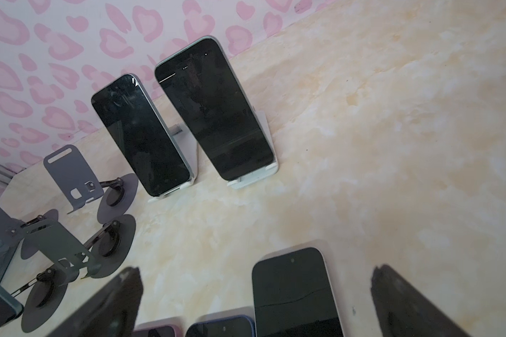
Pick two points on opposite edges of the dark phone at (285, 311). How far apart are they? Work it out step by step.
Actual span ≈ 6.8 cm
Edges: (255, 319), (333, 300)
Span in the image = √((333 − 255)² + (319 − 300)²) = 80 px
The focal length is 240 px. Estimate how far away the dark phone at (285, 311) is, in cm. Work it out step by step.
Distance = focal length × actual span / span in the image = 240 × 6.8 / 80 = 20.4 cm
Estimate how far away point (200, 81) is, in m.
0.24
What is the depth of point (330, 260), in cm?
21.5
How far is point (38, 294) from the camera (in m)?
0.35
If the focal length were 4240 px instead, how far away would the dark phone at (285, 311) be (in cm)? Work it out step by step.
Distance = focal length × actual span / span in the image = 4240 × 6.8 / 80 = 360.4 cm
